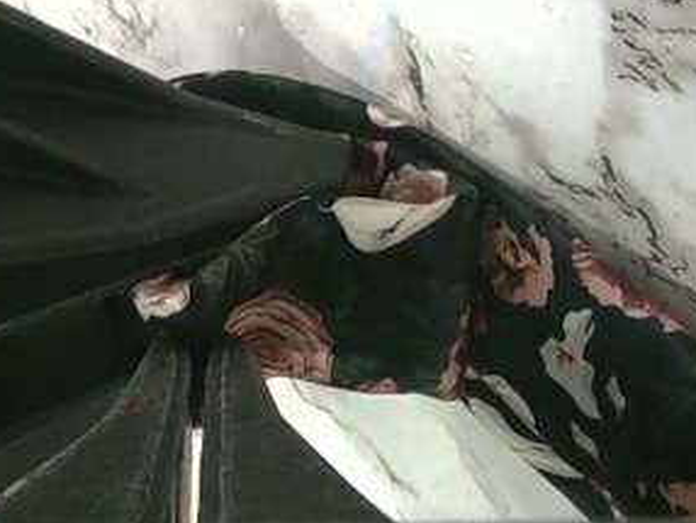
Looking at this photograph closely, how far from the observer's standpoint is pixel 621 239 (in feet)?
0.452

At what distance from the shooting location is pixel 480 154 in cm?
15.4

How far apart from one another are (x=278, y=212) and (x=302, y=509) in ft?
0.230

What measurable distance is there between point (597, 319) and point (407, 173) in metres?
0.038

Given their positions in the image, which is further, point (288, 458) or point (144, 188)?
point (144, 188)

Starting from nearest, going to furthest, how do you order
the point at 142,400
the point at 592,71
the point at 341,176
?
the point at 142,400 → the point at 592,71 → the point at 341,176

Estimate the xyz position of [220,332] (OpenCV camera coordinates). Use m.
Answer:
(-0.019, 0.010, 0.141)

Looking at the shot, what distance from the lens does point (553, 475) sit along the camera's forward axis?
15.5 centimetres

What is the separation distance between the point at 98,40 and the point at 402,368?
0.481ft

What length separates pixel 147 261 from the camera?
0.138 m

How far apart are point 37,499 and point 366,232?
0.239 ft

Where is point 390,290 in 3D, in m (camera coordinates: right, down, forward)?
(0.006, 0.004, 0.149)

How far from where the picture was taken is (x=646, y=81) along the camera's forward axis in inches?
4.95

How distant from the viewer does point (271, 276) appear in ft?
0.470

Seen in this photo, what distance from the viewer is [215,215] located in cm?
14.3

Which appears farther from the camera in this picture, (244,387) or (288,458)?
(244,387)

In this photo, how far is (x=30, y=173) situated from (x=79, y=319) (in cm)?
2.4

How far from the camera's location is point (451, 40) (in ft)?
0.494

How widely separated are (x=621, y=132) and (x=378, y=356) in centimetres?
5.1

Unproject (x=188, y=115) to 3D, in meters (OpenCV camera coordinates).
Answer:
(-0.026, -0.024, 0.152)

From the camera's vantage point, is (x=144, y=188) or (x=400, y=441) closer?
(x=144, y=188)

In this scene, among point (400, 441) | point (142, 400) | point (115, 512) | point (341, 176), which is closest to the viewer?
point (115, 512)

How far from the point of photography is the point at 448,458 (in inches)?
7.46
